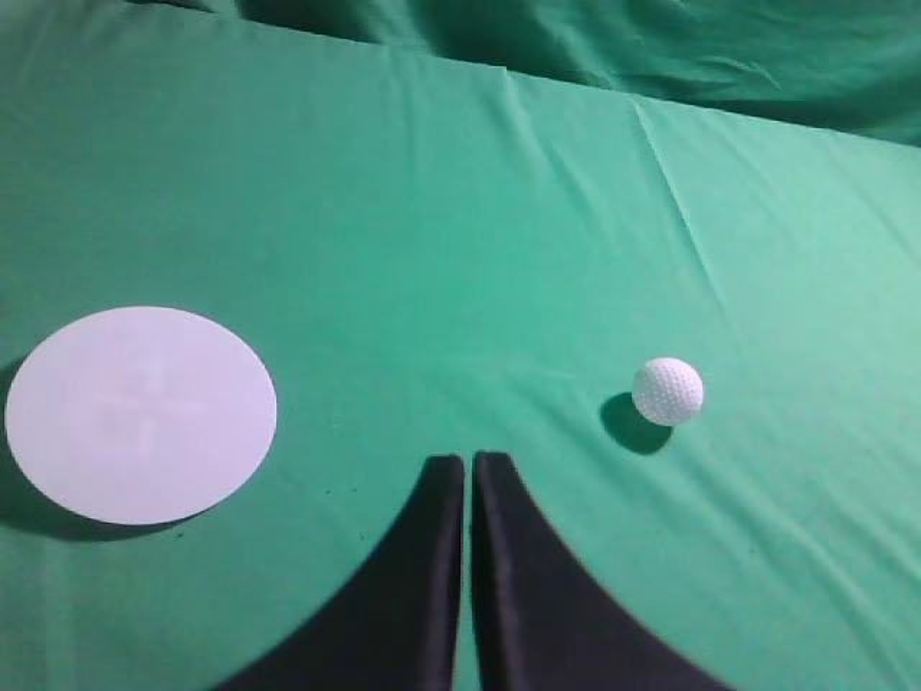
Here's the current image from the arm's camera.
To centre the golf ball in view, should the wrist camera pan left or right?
Right
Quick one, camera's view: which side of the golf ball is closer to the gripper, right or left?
Left
